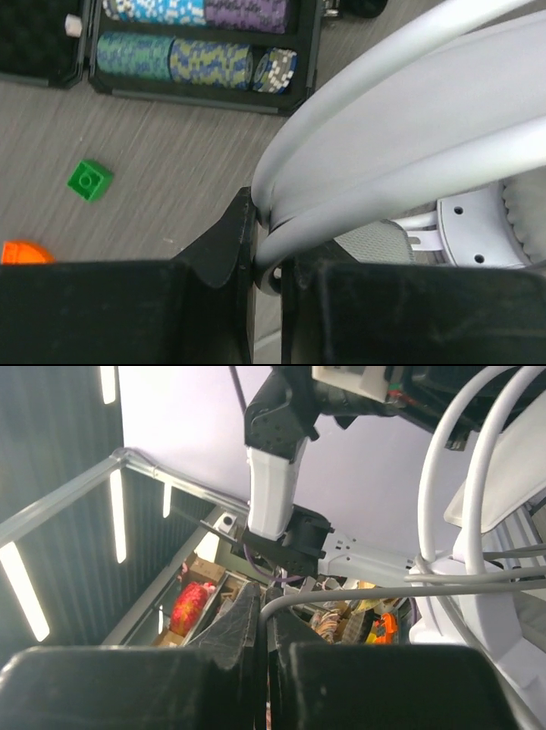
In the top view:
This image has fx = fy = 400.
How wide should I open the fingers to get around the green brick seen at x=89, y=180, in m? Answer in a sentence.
To grasp the green brick seen at x=89, y=180, the gripper must open about 0.038 metres.
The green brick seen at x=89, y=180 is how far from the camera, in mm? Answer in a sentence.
The green brick seen at x=89, y=180 has a depth from the camera of 404 millimetres.
